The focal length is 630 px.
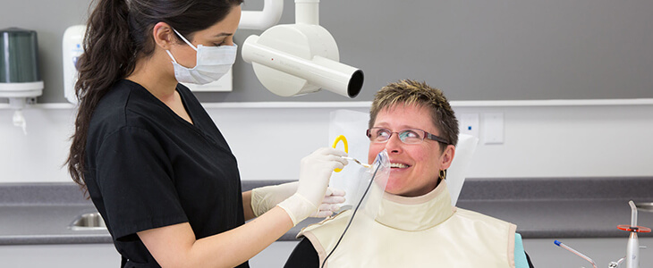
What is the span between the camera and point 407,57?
250cm

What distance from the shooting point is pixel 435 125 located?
1.59m

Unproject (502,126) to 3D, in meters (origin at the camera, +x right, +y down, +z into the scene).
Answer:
(0.71, -0.03, 2.57)

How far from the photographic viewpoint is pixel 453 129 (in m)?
1.63

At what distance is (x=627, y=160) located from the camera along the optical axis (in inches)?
103

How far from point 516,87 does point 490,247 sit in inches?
45.1

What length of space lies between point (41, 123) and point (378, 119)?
1561 mm

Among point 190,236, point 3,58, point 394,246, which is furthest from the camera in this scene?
point 3,58

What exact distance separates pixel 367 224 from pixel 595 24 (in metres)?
1.53

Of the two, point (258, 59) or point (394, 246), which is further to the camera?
point (394, 246)

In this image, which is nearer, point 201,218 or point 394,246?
point 201,218

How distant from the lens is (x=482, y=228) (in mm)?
1580

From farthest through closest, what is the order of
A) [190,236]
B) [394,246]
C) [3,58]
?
[3,58]
[394,246]
[190,236]

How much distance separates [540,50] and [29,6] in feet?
6.54

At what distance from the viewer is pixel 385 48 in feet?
8.18

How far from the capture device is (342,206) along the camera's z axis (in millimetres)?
1585

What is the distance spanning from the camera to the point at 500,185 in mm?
2539

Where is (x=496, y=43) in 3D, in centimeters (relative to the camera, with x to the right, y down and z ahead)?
(67, -36, 250)

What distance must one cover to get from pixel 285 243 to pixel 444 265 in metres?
0.78

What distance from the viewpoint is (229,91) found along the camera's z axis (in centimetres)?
248

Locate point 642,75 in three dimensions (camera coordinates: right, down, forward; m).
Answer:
(1.26, -0.23, 2.54)

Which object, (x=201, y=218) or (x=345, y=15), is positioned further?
(x=345, y=15)

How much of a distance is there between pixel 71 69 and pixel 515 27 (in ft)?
5.63
